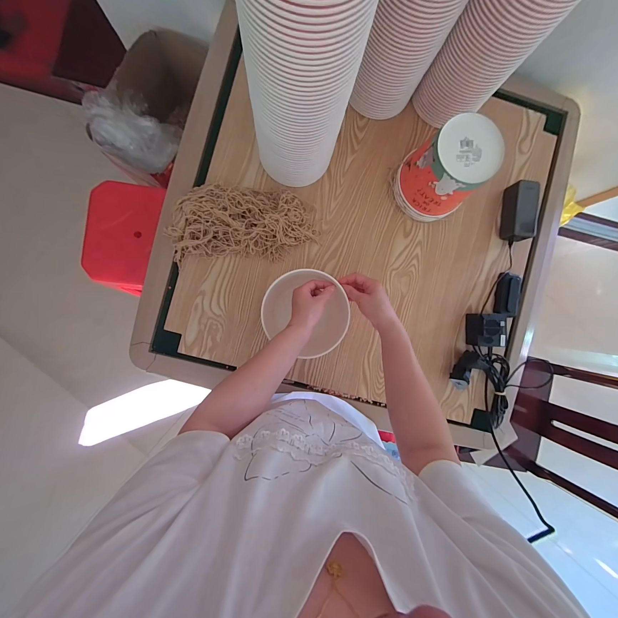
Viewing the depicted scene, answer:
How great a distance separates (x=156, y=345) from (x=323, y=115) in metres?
0.572

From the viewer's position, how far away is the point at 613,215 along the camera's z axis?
1881 mm

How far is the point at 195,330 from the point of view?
0.618 m

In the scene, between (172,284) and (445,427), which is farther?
(172,284)

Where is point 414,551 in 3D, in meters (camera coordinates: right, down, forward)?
(0.089, 0.206, 0.233)

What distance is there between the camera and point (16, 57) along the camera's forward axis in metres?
1.328

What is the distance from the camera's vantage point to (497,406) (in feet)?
2.187

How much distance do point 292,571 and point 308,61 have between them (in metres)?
0.543

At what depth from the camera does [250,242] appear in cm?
58.9

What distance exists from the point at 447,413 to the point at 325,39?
2.443ft

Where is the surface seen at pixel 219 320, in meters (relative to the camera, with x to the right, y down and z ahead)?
(-0.203, 0.027, 0.622)

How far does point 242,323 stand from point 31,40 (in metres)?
1.950

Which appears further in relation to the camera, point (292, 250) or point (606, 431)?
point (606, 431)

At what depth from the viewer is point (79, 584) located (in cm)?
16.3

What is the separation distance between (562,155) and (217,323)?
95.6 cm

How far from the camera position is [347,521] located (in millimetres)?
254

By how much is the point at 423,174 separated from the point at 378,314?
1.008 feet

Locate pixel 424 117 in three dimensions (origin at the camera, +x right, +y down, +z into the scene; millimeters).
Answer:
(277, -460, 661)

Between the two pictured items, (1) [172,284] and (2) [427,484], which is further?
(1) [172,284]

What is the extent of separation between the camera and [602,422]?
913mm

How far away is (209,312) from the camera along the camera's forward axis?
622mm

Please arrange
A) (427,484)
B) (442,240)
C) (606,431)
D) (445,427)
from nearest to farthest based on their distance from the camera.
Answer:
(427,484)
(445,427)
(442,240)
(606,431)

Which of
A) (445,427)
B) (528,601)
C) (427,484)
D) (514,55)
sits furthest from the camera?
(514,55)
